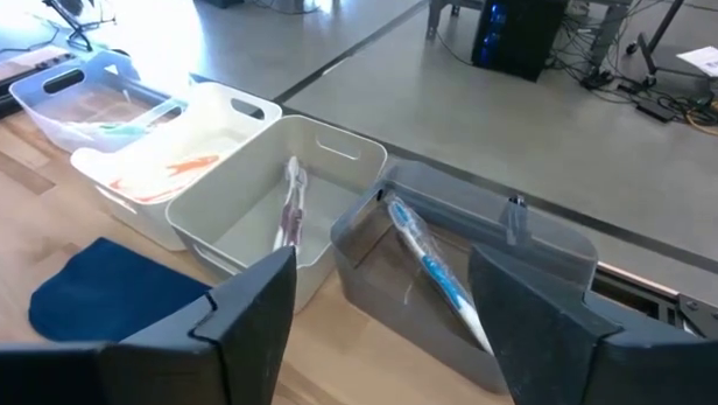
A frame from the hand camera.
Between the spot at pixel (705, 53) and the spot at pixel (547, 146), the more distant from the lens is the spot at pixel (705, 53).
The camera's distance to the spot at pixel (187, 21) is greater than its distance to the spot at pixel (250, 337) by 2.88 m.
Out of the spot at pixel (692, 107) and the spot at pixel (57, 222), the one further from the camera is the spot at pixel (692, 107).
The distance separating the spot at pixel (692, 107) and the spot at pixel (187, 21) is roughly 3.54 m.
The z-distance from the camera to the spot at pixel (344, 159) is 0.44 m.
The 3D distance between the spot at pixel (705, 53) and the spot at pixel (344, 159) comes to 3.18 m.
